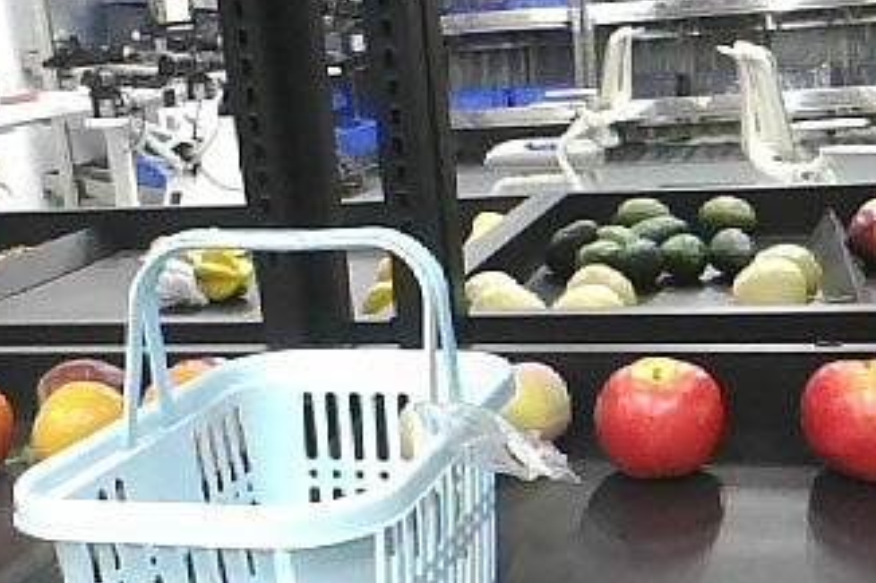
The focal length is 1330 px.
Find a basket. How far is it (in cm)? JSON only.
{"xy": [270, 541], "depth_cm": 57.4}
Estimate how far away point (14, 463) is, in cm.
116.5
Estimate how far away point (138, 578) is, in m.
0.62
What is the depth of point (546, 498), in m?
0.99
